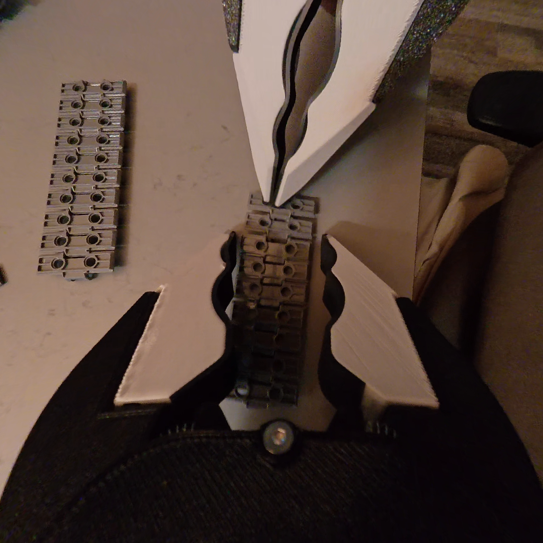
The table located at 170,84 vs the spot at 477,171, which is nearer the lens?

Should be the table located at 170,84.

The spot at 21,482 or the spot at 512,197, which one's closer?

The spot at 21,482 is closest.

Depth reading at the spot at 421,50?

3.6 inches or so.

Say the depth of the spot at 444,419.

It's roughly 2.3 inches from the lens.

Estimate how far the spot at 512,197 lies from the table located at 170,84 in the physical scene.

That's roughly 8.8 inches.

